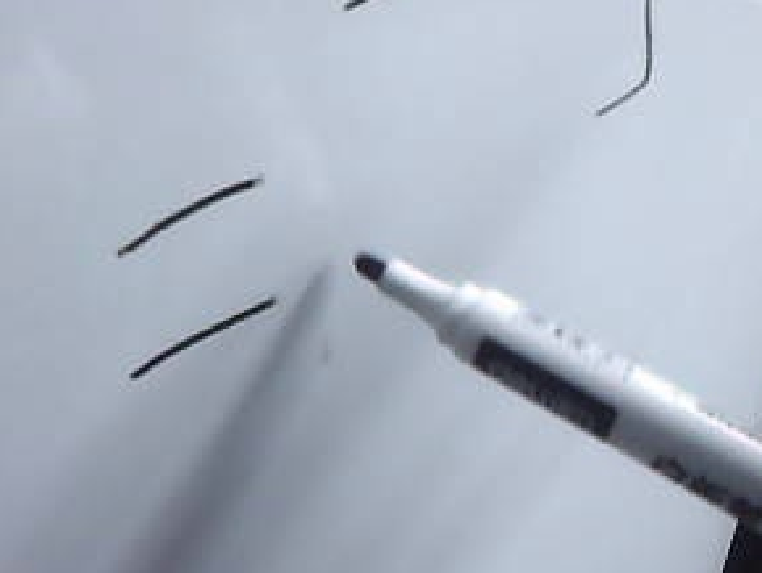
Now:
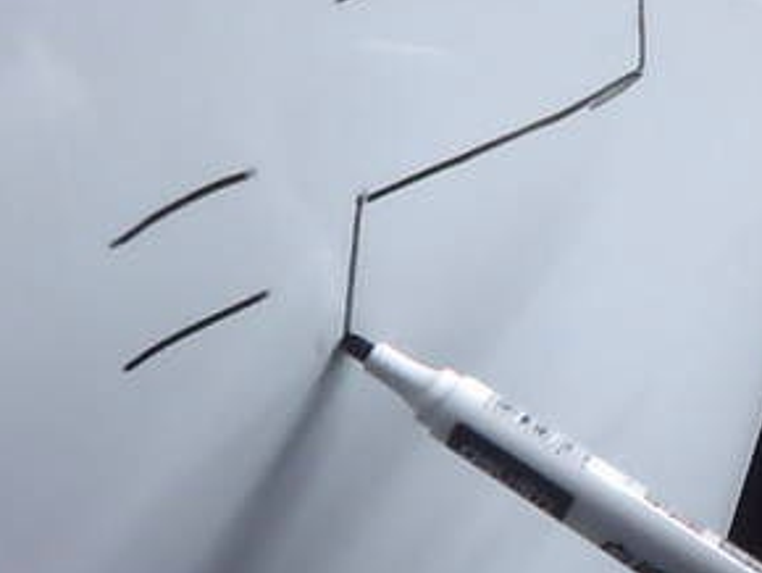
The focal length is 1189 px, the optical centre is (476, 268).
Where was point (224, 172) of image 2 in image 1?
[231, 180]
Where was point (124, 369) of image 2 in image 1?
[131, 377]
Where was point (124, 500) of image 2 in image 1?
[130, 507]
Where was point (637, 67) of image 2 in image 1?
[644, 73]
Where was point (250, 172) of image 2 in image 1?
[257, 179]
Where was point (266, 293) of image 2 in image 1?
[273, 299]
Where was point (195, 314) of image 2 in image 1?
[201, 319]
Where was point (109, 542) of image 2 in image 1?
[114, 549]
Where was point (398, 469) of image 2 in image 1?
[402, 474]
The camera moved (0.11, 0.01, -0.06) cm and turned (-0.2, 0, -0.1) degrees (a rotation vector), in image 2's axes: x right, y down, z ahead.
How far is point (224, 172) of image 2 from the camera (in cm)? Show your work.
Match in image 1: (231, 180)
Lens distortion: small
Corrected for the turn = (231, 180) rotated by (0.2, 0, 0.1) degrees = (231, 175)
Disparity in x = 231 - 224 = 7 px, too small to triangulate
Estimated depth: about 21.0 cm
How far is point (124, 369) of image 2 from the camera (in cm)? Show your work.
Match in image 1: (131, 377)
Lens distortion: small
Corrected for the turn = (131, 377) rotated by (0.2, 0, 0.1) degrees = (131, 372)
Disparity in x = 131 - 124 = 7 px, too small to triangulate
Estimated depth: about 21.8 cm
